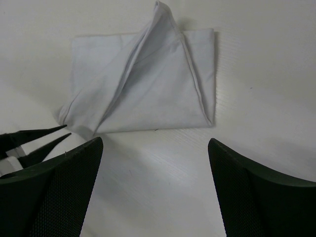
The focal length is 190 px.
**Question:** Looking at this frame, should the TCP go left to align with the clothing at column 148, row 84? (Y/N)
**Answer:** Y.

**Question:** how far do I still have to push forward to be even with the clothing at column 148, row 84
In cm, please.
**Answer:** About 17.6 centimetres.

